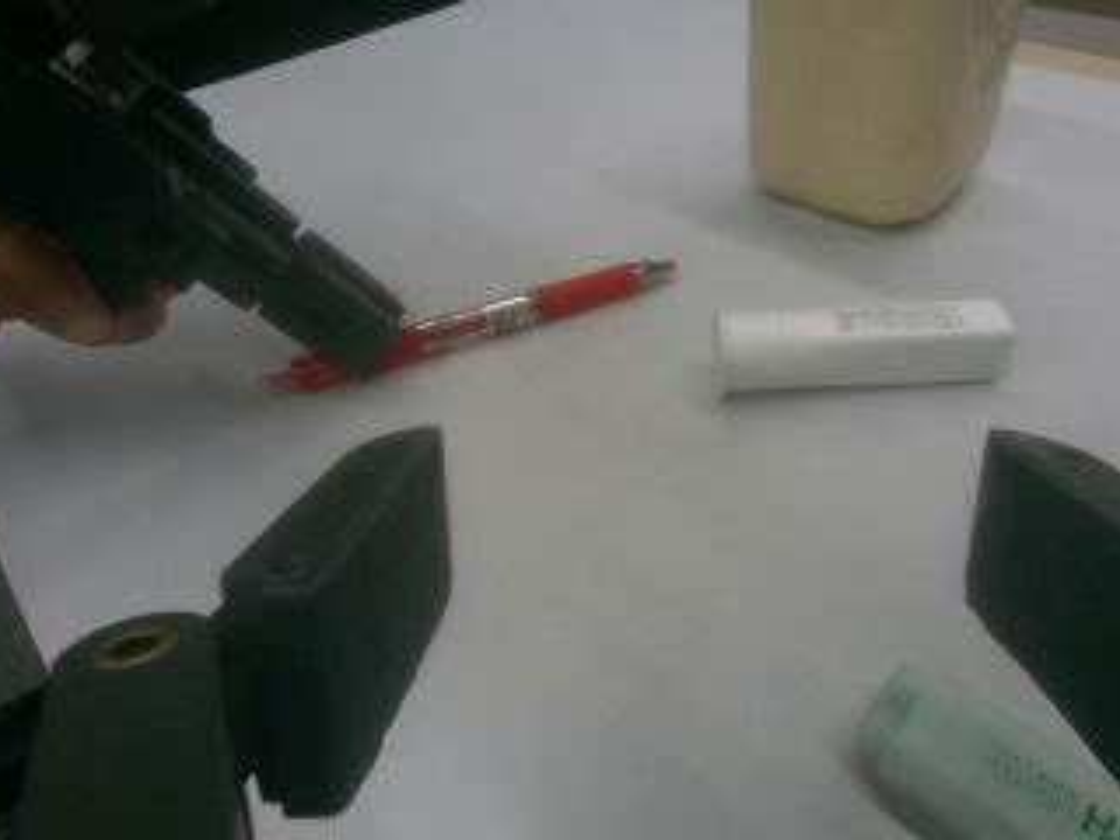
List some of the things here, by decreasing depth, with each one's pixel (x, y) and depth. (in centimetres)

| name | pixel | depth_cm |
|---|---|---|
| beige plastic container | [859, 110] | 27.3 |
| red pen | [561, 299] | 27.2 |
| white tube | [918, 341] | 22.7 |

